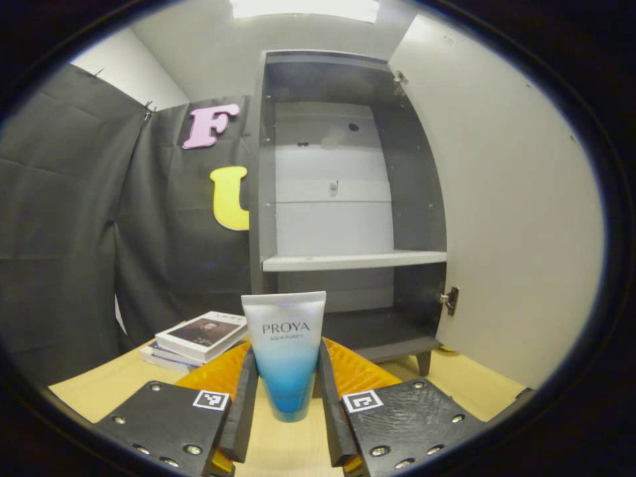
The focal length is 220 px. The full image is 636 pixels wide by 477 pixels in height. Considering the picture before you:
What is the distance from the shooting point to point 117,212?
699mm

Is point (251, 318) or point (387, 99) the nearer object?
point (251, 318)

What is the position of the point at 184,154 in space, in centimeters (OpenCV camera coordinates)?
(-67.7, -51.2, 85.8)

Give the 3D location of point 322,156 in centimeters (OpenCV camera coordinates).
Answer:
(2.2, -31.1, 65.8)

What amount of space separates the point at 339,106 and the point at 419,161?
46.6 cm

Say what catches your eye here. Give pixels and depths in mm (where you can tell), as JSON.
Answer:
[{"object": "cabinet", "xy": [349, 199], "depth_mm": 653}, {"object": "tube", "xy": [285, 348], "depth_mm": 112}, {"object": "white shelf", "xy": [355, 260], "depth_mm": 330}, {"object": "bench", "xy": [110, 385]}, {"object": "hinge", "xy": [450, 300], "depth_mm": 336}]

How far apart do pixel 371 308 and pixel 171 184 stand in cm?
106.5

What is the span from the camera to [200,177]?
33.66 inches

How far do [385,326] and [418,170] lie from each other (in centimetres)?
44.9

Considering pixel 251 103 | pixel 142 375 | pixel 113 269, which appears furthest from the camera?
pixel 251 103

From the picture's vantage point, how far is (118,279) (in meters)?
0.67

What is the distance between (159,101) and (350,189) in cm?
230.8

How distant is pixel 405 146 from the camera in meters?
0.51

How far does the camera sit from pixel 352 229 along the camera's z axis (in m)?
0.65

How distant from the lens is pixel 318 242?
2.085 ft

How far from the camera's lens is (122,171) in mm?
710

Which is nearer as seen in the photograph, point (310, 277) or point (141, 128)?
point (310, 277)

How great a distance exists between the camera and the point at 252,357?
4.35 inches
